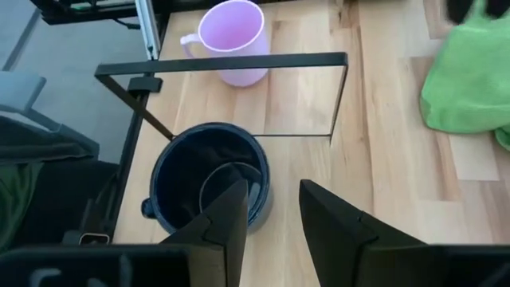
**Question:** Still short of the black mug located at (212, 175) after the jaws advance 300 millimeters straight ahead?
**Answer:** no

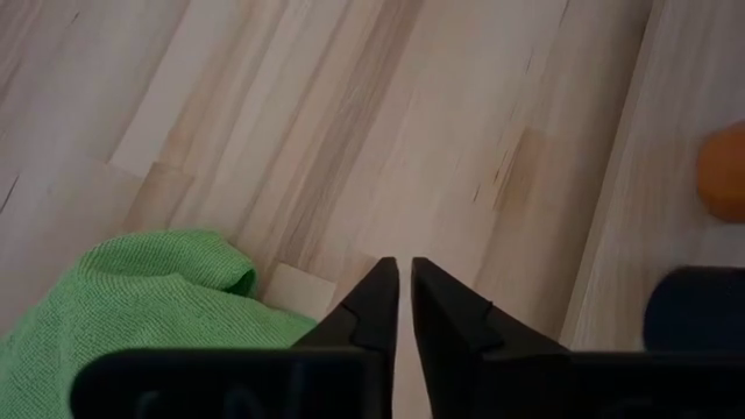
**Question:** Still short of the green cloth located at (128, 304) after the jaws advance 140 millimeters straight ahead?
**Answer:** no

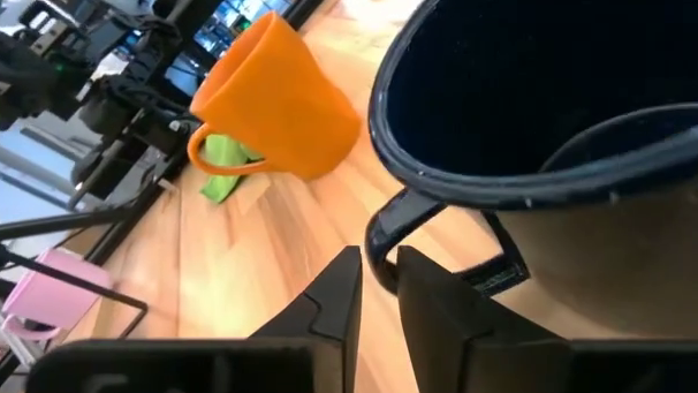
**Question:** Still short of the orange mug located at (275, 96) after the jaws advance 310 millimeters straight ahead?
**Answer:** no

